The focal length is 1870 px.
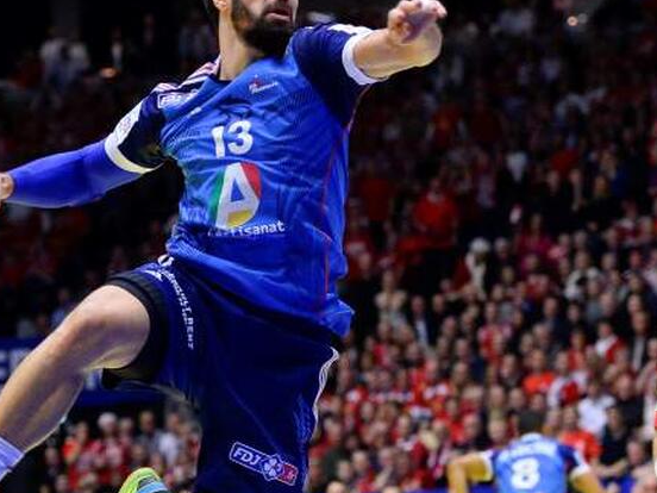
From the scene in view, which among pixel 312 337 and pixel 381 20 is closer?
pixel 312 337

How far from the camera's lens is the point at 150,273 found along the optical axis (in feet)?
20.5

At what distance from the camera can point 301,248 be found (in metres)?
6.45

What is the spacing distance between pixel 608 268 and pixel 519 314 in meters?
1.15

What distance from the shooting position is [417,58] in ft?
19.3

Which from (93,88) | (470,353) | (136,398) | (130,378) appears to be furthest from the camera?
(93,88)

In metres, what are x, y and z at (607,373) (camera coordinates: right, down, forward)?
(2.73, 1.24, 18.29)

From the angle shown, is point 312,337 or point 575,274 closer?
point 312,337

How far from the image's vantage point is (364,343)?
2310 centimetres

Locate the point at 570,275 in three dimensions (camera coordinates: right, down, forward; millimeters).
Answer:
(2797, 337, 21592)

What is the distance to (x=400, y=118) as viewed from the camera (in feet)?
90.3

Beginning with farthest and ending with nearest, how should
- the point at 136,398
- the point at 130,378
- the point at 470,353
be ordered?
the point at 136,398 > the point at 470,353 > the point at 130,378

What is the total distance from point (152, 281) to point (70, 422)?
2155 cm

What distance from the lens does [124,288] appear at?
610 cm

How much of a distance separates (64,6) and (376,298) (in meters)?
13.9

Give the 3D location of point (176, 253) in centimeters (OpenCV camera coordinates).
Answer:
(-52, 2, 643)

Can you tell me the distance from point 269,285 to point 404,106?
21618mm

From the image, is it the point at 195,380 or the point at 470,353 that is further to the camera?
the point at 470,353

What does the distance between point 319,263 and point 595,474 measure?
439 inches

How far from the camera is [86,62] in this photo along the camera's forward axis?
32450mm

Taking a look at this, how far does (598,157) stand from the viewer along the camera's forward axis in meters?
23.8

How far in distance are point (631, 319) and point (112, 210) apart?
1216 cm

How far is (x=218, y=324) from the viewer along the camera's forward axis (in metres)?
6.26
